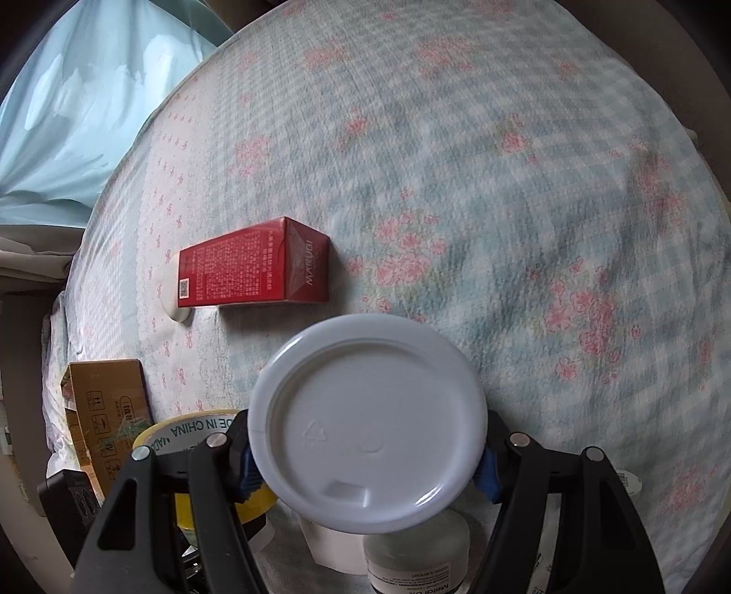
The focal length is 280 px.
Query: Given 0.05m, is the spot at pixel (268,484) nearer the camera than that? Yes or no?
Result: No
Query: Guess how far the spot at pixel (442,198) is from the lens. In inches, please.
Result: 5.4in
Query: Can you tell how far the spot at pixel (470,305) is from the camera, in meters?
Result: 0.132m
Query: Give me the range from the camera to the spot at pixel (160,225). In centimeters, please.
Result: 26.8cm
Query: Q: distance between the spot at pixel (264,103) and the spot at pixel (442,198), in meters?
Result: 0.213m
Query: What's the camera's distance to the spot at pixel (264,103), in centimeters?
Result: 20.7cm
